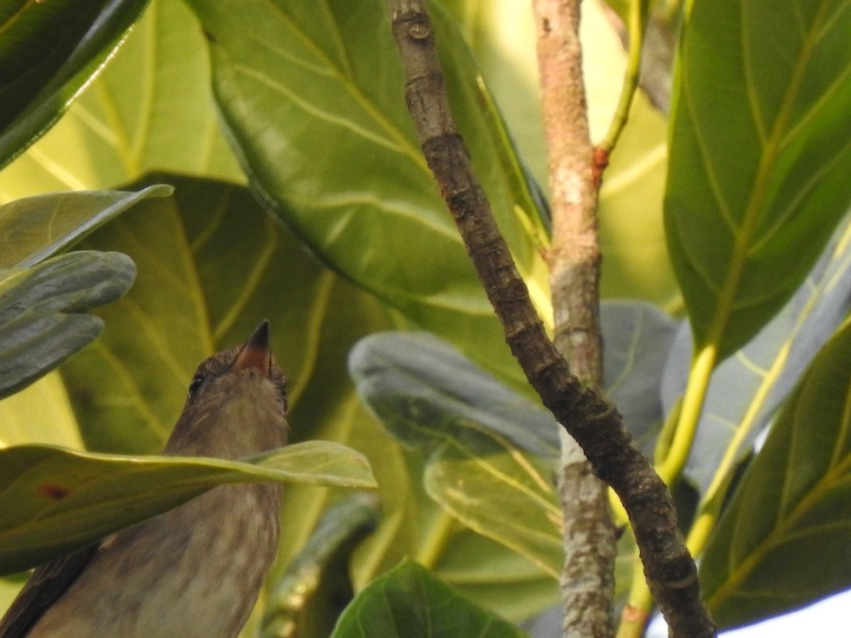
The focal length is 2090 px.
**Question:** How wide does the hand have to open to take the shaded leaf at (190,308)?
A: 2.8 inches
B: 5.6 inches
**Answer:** A: 2.8 inches

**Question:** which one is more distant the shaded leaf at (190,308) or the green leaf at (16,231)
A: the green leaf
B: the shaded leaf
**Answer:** B: the shaded leaf

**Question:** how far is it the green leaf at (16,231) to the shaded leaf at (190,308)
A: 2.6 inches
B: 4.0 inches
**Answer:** B: 4.0 inches

